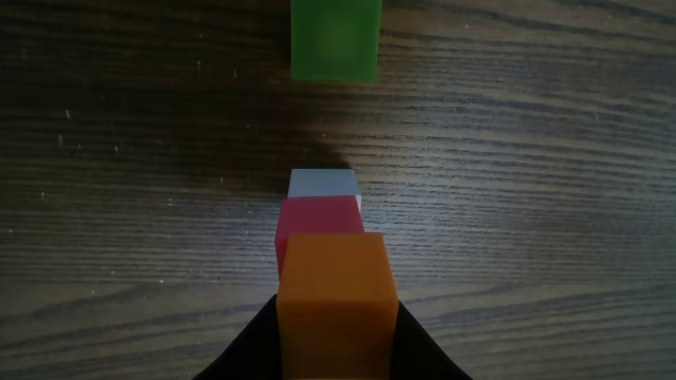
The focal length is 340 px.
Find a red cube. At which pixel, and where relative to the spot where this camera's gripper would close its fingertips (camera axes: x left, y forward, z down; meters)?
[316, 220], offset (0.005, 0.011, -0.027)

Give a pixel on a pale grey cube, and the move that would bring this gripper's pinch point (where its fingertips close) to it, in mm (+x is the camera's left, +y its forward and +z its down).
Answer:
[323,184], offset (3, 33, -38)

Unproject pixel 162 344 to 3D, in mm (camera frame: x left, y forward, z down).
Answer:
(86, 175, 79)

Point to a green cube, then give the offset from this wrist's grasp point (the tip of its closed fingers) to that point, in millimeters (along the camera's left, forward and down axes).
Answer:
(337, 38), offset (-2, 3, -80)

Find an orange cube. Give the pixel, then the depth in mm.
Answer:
[337, 301], 75 mm

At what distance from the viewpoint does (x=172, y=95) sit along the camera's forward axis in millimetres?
127

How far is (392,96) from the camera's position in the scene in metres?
0.132

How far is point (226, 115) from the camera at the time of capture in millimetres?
131

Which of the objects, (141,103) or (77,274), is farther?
(77,274)

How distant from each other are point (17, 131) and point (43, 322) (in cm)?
9.6

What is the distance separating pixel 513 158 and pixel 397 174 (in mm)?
50

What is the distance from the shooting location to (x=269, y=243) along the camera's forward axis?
0.508 feet

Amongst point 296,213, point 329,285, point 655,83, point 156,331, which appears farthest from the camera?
point 156,331

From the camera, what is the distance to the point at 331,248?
0.298ft

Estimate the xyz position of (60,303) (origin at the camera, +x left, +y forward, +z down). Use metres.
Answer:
(0.128, 0.160, 0.053)

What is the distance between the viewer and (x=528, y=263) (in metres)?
0.168

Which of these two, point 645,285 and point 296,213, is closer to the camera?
point 296,213

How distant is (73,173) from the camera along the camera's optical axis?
13.7 centimetres

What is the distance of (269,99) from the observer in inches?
5.12

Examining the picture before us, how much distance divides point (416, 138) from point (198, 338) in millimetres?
145

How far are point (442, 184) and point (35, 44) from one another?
0.529 feet
